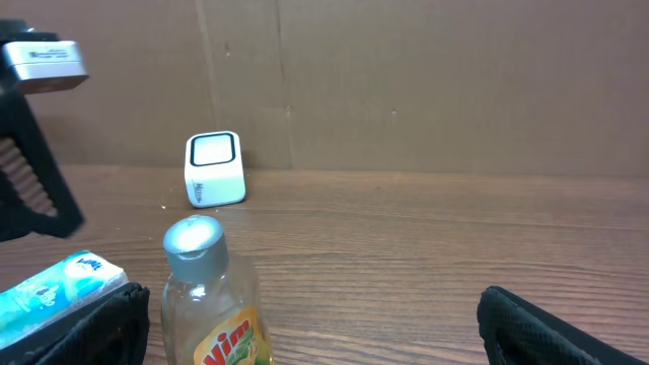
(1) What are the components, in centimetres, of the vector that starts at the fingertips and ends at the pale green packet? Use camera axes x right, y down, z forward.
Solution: -16.6, 3.5, 11.8
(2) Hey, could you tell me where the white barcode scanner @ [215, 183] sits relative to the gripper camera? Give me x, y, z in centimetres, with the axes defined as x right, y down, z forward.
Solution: -16.5, 0.3, 51.1
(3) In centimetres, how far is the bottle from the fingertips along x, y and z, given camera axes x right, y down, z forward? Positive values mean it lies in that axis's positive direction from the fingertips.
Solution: -5.8, 4.8, 8.4
